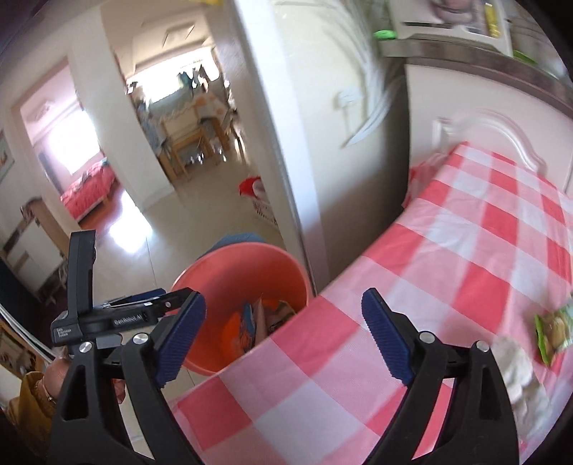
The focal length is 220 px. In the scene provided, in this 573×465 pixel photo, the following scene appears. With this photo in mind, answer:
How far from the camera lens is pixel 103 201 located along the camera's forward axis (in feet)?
8.94

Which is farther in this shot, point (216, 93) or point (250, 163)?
point (216, 93)

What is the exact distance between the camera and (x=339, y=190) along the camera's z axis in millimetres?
502

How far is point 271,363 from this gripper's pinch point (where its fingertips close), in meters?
0.07

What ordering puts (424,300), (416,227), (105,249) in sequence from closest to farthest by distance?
(424,300) → (416,227) → (105,249)

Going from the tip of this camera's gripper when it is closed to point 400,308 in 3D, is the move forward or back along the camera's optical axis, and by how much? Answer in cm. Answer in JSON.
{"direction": "forward", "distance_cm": 2.3}

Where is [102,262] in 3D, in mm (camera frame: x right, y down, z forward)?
(-1681, 268, 1514)

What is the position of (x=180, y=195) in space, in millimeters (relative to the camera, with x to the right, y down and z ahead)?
(-978, -360, 1908)

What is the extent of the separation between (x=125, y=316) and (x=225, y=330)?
1.011 ft

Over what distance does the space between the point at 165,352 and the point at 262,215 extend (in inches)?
45.41

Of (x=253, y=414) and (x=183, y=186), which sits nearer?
(x=253, y=414)

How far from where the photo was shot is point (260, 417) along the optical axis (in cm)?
11.9

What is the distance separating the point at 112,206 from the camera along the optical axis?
2516 mm

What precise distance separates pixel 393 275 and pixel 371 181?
1.473 ft

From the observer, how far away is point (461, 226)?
182mm

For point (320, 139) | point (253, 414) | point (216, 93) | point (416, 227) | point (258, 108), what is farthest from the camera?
point (216, 93)

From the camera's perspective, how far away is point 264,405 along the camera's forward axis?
127 millimetres

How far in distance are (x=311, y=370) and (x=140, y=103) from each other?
2.74 meters

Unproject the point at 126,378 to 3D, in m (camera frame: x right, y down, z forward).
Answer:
(-0.049, 0.046, 0.044)

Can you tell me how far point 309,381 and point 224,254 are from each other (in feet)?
0.85

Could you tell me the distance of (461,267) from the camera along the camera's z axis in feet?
0.50

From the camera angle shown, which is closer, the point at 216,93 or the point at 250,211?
the point at 250,211

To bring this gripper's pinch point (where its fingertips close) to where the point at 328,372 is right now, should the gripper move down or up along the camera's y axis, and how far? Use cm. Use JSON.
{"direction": "down", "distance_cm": 6.5}

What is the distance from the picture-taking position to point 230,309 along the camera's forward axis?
43.0 cm

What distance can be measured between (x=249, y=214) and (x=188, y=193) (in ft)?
2.84

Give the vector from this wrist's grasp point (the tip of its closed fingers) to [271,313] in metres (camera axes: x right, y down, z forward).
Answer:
(-0.025, 0.120, 0.280)

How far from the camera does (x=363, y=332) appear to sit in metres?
0.15
